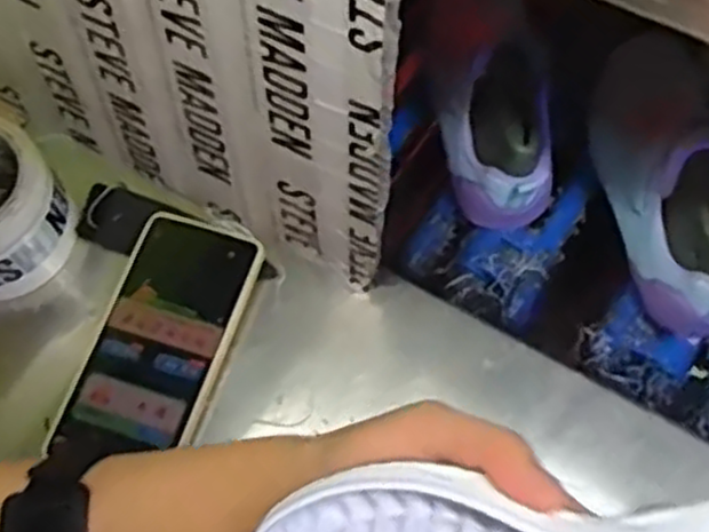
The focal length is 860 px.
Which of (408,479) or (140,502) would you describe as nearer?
(408,479)

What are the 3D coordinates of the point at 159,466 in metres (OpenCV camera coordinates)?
(-0.081, 0.083, 0.359)

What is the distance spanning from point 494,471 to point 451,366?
22.3cm

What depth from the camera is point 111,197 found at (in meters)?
0.58

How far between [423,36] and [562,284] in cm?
35.2

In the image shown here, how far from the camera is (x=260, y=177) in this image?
50.4cm

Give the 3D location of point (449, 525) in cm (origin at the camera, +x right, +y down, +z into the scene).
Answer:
(3.5, 9.5, 31.3)

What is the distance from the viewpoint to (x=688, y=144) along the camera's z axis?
0.50 meters

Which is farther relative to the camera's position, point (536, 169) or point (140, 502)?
point (536, 169)

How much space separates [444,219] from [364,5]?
0.898 feet

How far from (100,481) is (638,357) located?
0.35 metres

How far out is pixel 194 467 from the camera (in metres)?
0.35

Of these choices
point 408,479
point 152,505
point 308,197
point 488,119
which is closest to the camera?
point 408,479

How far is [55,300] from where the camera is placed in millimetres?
581

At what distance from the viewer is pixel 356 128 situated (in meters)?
0.42

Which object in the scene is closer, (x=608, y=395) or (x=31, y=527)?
(x=31, y=527)

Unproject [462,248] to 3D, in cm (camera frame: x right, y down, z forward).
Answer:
(7.4, -1.2, 58.8)

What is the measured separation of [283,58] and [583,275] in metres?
0.56

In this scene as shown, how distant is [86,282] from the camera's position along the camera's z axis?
23.52 inches

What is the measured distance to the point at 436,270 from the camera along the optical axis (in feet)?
1.98

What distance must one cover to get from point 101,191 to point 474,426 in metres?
0.36

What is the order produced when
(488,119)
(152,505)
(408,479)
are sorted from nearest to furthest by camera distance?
1. (408,479)
2. (152,505)
3. (488,119)

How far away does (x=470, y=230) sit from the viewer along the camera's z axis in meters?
0.60
